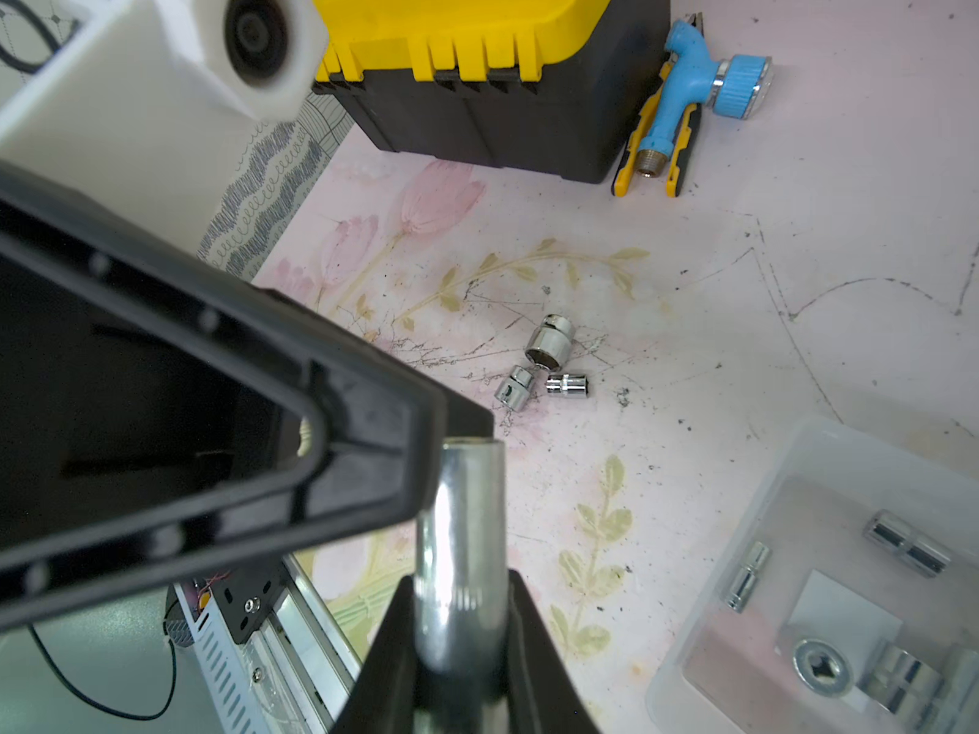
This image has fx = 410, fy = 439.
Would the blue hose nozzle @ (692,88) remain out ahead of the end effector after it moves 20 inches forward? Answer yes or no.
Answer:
no
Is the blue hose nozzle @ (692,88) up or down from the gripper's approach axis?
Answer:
up
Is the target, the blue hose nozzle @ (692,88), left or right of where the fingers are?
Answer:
right
